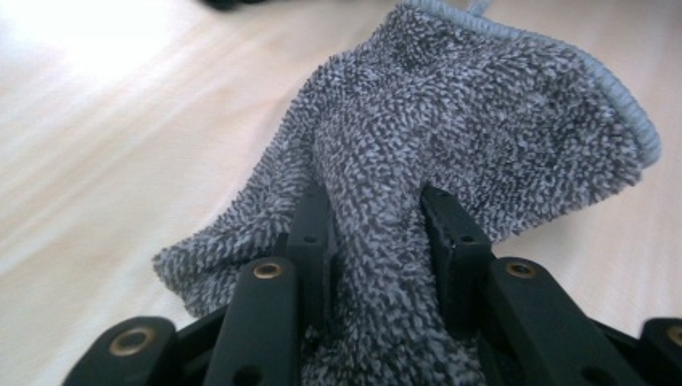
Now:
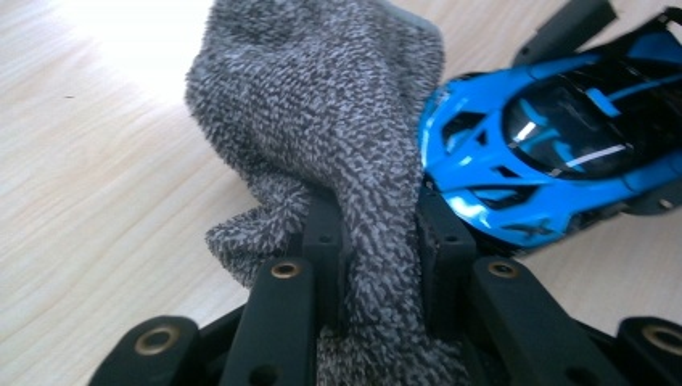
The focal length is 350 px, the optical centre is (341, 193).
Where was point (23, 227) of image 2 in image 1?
out of view
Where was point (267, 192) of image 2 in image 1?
moved
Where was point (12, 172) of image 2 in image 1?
out of view
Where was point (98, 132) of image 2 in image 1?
out of view
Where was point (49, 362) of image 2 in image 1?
out of view
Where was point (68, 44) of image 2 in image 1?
out of view
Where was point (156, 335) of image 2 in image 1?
on the gripper
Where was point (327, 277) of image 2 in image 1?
on the gripper
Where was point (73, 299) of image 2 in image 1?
out of view
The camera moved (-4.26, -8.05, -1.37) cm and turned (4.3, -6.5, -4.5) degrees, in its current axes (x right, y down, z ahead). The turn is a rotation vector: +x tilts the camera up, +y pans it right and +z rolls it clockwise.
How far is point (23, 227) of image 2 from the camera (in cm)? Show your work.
Same point in image 1: out of view, so can't triangulate
Estimated depth ≈ 17.0 cm
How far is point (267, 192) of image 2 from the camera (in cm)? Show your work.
Same point in image 1: it moved, so can't triangulate
Estimated depth ≈ 11.0 cm
